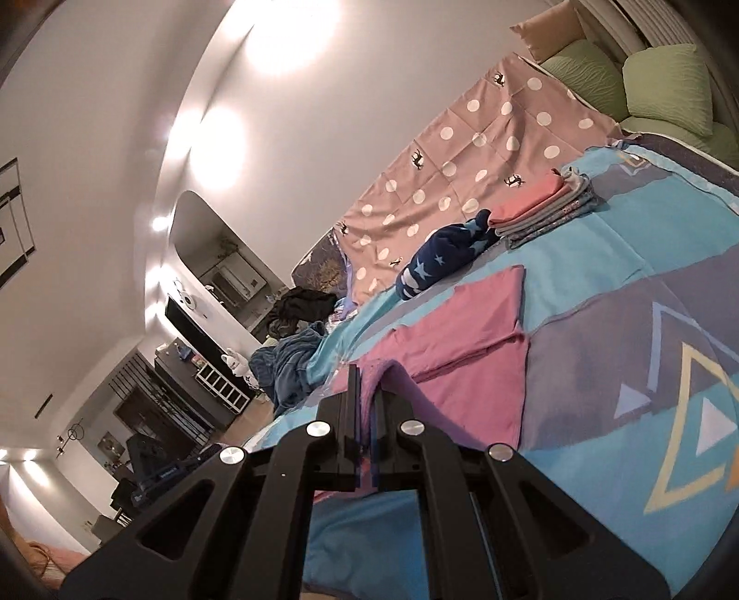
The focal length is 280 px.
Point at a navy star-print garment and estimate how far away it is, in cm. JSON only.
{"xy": [455, 244], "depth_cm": 59.3}
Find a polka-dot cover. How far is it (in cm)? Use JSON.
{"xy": [517, 126], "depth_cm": 85.1}
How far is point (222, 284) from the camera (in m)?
3.910
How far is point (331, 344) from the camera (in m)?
1.213
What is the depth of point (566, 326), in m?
0.255
